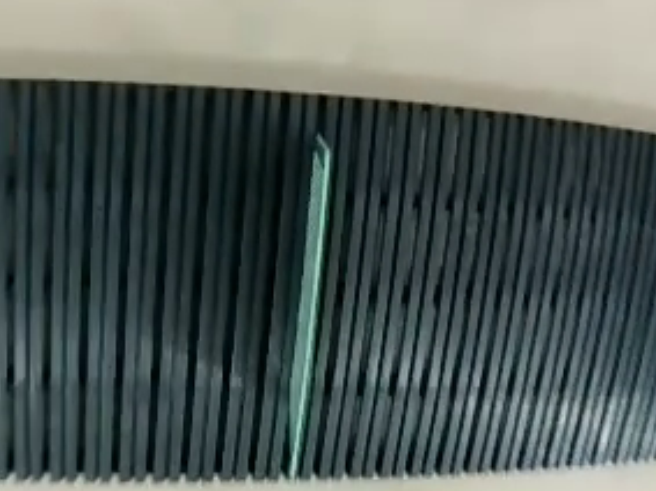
is the surface at (283, 404) closer than 20 cm to the camera
Yes or no?
No
Distance, the rack @ (121, 292) to the surface at (615, 320)?
roughly 25.0 cm
Which is farther out, the surface at (24, 158) or the surface at (390, 167)?
The surface at (390, 167).
